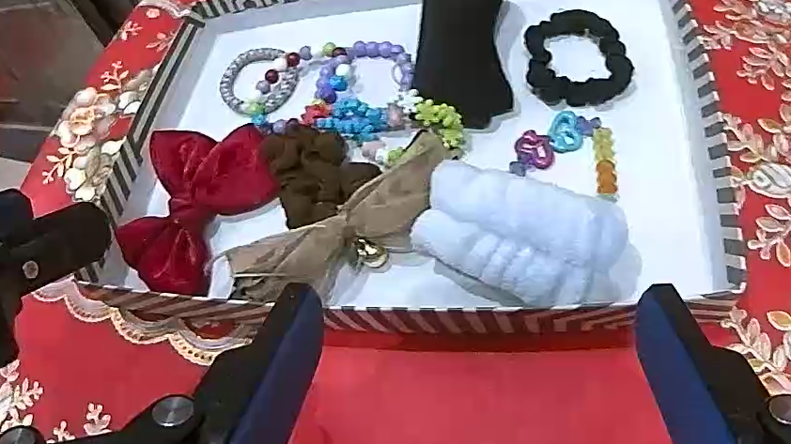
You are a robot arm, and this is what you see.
If the robot grabbed the black scrunchie seen at (550, 88) when it meant to grab the red velvet bow seen at (211, 177), did it err to the right or left?

right

In the camera view, does sliding the brown scrunchie seen at (316, 182) away from the black scrunchie seen at (550, 88) mean moving it right or left?

left

